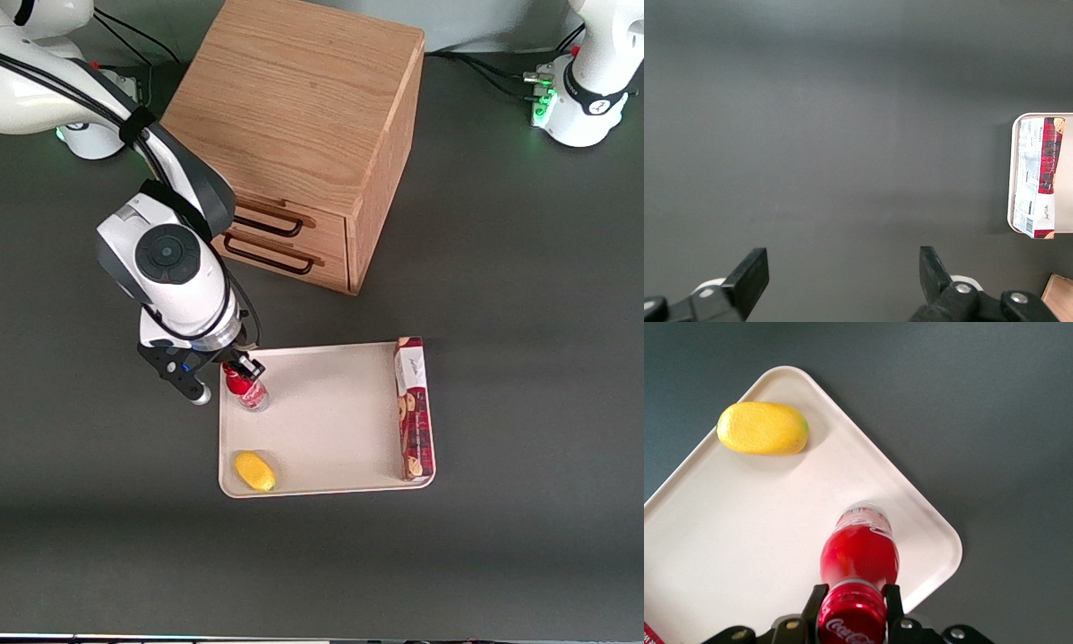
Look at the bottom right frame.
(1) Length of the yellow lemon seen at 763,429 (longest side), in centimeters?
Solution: The physical length of the yellow lemon seen at 763,429 comes to roughly 8.0 centimeters.
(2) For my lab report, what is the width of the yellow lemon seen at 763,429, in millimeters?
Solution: The width across the yellow lemon seen at 763,429 works out to 45 millimeters.
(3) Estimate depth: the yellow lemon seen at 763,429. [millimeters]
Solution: The camera is separated from the yellow lemon seen at 763,429 by 252 millimeters.
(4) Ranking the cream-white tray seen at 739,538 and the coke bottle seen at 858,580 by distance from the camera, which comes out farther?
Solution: Between the cream-white tray seen at 739,538 and the coke bottle seen at 858,580, the one lying at greater depth is the cream-white tray.
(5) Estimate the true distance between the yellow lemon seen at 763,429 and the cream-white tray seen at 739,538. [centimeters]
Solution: The yellow lemon seen at 763,429 and the cream-white tray seen at 739,538 sit about 12.5 centimeters from each other.
